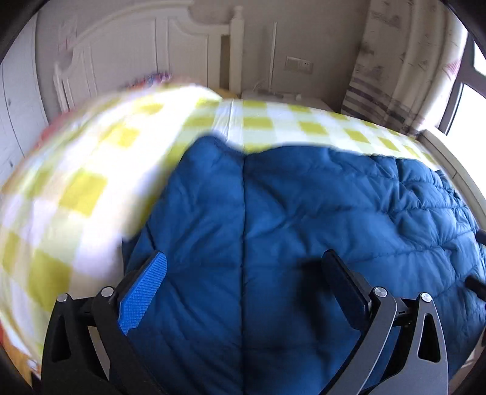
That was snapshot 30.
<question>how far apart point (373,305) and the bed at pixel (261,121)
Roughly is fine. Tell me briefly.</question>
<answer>34 cm or so.</answer>
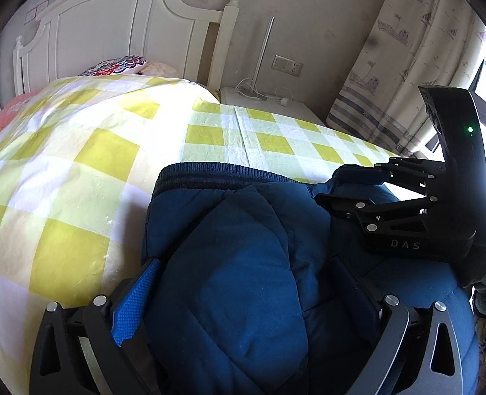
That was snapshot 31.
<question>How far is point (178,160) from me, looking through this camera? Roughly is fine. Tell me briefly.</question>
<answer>Approximately 24 cm.</answer>
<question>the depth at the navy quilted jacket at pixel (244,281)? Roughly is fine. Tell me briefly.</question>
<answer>Roughly 8 cm from the viewpoint.</answer>
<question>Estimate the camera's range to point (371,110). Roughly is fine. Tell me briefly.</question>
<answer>Somewhere near 77 cm.</answer>
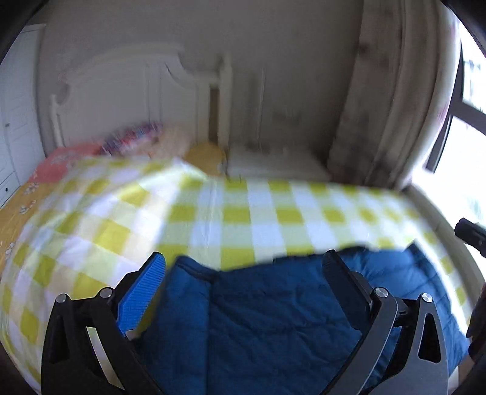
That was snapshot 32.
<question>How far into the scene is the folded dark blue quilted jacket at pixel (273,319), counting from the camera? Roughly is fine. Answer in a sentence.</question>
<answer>Its depth is about 20 cm.</answer>
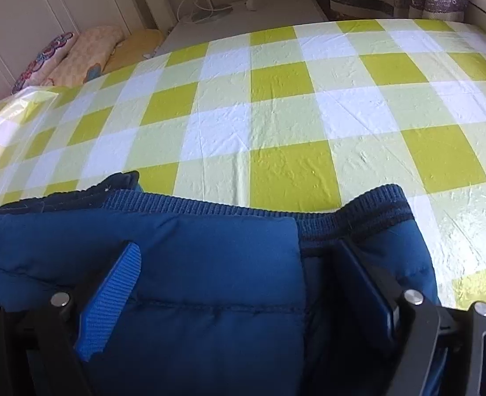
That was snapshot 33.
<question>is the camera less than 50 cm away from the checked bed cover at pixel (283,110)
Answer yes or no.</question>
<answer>Yes</answer>
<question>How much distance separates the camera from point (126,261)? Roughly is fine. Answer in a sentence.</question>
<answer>It's roughly 10 cm from the lens.</answer>
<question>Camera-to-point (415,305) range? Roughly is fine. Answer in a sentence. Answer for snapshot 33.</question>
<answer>The camera is 7 cm from point (415,305).</answer>
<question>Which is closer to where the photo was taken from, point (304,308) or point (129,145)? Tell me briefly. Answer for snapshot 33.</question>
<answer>Point (304,308), it seems.</answer>
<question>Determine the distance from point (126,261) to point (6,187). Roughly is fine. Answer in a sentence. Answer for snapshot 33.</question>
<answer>It comes to 33 cm.</answer>
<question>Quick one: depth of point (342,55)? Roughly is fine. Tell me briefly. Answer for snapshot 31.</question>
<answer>About 86 cm from the camera.</answer>
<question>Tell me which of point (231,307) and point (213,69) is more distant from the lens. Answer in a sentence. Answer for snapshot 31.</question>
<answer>Point (213,69), it's more distant.</answer>
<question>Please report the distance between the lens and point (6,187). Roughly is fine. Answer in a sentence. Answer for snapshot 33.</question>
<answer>The camera is 27 cm from point (6,187).</answer>
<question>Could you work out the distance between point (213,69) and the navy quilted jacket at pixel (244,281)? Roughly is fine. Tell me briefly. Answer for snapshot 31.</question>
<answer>Looks like 106 cm.</answer>
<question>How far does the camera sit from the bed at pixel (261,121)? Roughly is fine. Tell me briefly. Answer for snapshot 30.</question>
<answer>Close to 34 cm.</answer>
